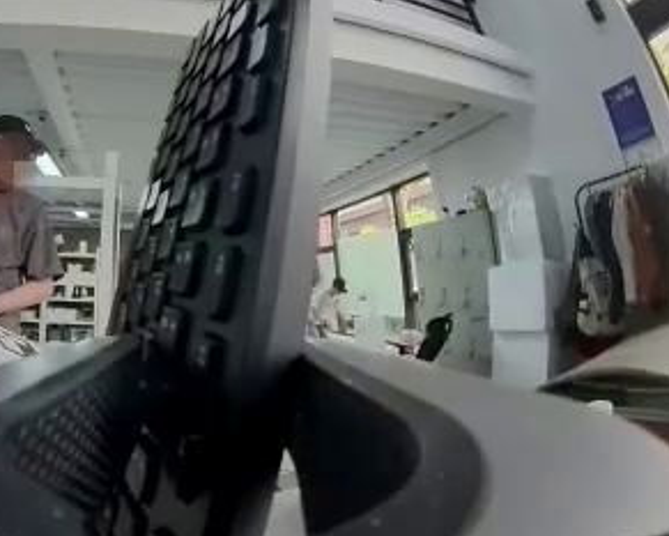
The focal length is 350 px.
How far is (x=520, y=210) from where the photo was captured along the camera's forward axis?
286.4cm

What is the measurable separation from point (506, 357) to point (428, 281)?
1.06 m

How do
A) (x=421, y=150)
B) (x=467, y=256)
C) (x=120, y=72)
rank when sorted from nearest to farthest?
1. (x=120, y=72)
2. (x=467, y=256)
3. (x=421, y=150)

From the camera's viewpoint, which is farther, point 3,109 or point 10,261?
point 3,109

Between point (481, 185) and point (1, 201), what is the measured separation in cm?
381.0

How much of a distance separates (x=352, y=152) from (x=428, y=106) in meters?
1.25

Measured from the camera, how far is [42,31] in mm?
1065

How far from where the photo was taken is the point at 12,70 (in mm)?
1548

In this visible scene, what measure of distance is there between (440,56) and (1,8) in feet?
9.53

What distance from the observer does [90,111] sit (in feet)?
7.47

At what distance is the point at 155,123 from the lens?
273.2 cm

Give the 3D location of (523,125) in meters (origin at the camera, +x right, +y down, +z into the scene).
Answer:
(1.782, -1.164, 3.057)

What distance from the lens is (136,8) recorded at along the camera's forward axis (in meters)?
1.27

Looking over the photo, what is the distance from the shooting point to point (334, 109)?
10.220 ft

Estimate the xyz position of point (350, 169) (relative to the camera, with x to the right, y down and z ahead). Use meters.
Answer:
(0.273, -1.395, 5.031)

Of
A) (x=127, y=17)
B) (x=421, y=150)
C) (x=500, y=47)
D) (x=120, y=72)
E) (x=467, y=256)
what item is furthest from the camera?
(x=421, y=150)

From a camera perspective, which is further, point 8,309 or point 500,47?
point 500,47

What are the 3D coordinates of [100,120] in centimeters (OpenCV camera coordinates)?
(-210.0, -129.6, 247.1)

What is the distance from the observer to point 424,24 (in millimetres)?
2175

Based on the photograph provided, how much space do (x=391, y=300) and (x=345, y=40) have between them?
3602 millimetres

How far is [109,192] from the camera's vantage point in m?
1.24

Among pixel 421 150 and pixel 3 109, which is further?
pixel 421 150

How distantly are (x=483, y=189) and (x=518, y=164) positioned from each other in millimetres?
428
